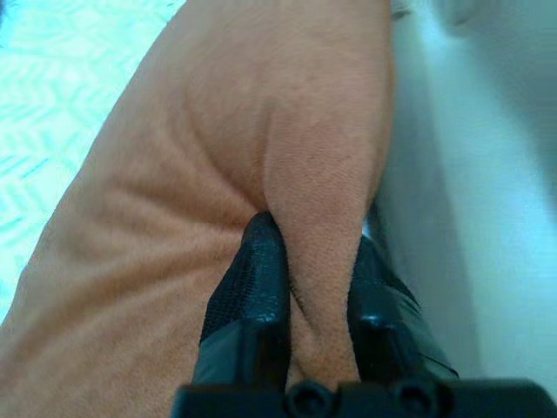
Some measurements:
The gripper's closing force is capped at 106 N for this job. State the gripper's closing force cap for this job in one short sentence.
The closing force is capped at 106 N.
camera-to-orange pillow at (x=210, y=156) minus camera-to-surface at (x=336, y=220), in centimetres?
About 4.0cm
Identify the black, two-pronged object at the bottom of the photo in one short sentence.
It is a gripper with two black fingers.
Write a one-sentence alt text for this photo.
A black robotic gripper pinches the fabric of a soft brownish-orange item, with a pale turquoise patterned surface at the left.
Please tell me the depth of the surface at (x=350, y=337) as seen from the camera. (in centimetres)
About 6.4cm
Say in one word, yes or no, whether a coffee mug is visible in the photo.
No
